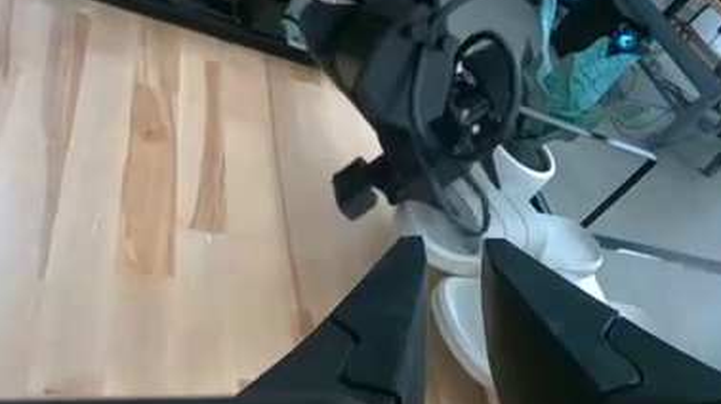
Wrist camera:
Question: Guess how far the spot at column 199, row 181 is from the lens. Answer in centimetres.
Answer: 56.8cm or so.

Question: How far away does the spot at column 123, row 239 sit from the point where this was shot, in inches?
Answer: That's 19.5in.

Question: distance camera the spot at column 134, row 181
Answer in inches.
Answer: Approximately 21.0in.

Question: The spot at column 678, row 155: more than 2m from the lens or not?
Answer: yes

